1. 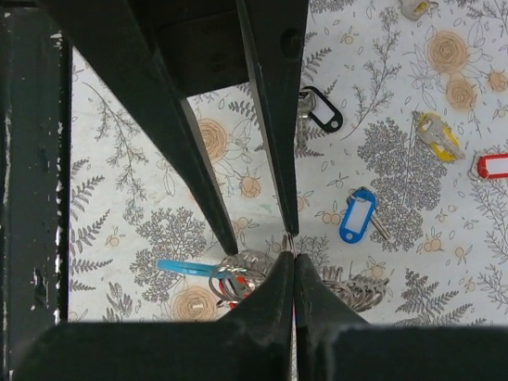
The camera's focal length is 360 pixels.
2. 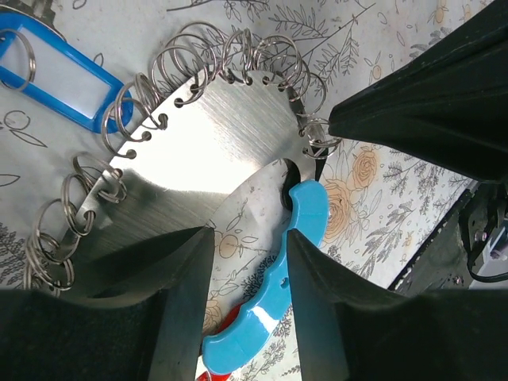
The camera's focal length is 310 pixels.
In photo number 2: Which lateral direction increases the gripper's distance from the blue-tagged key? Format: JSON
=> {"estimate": "right"}
